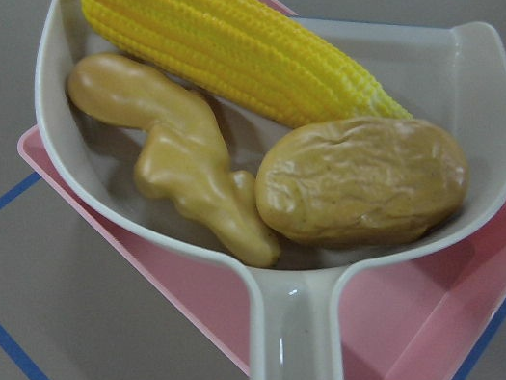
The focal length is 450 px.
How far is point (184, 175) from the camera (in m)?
0.186
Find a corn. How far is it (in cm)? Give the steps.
Pixel: (214, 37)
Edges: (220, 95), (264, 4)
Apparent size = √((264 - 220)² + (95 - 4)²) = 101 px
True size ≈ 4.4 cm
Depth = focal length × true size / apparent size = 450 × 4.4 / 101 = 19.6 cm
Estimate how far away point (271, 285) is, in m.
0.147
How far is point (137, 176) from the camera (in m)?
0.189
